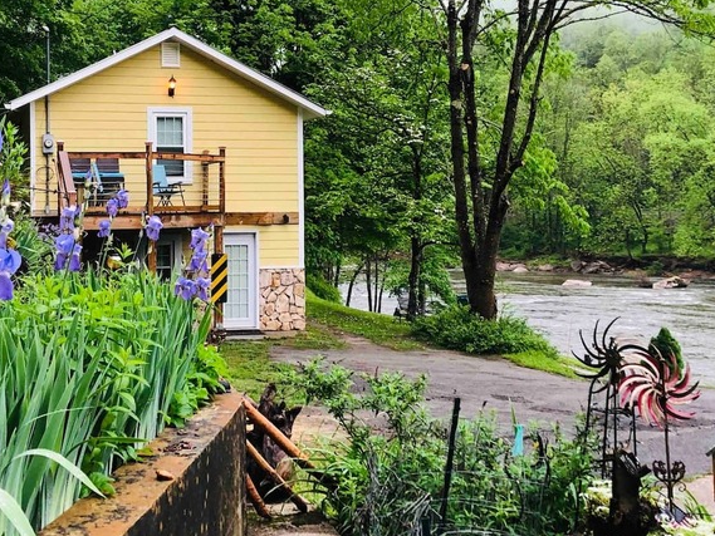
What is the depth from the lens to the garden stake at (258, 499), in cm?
375.8
